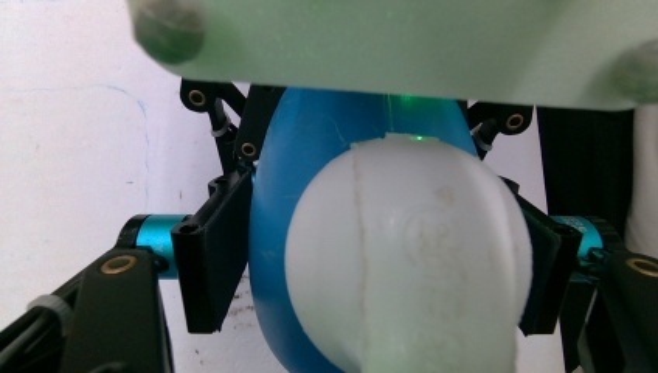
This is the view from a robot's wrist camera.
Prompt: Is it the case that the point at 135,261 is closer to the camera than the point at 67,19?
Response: Yes

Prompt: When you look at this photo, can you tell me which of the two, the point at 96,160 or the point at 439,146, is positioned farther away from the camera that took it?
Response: The point at 96,160

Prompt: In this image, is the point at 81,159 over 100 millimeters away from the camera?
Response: Yes

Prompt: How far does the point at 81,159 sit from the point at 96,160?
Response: 12 millimeters

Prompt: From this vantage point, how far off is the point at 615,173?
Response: 347 millimeters

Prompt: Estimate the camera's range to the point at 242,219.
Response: 96 millimeters

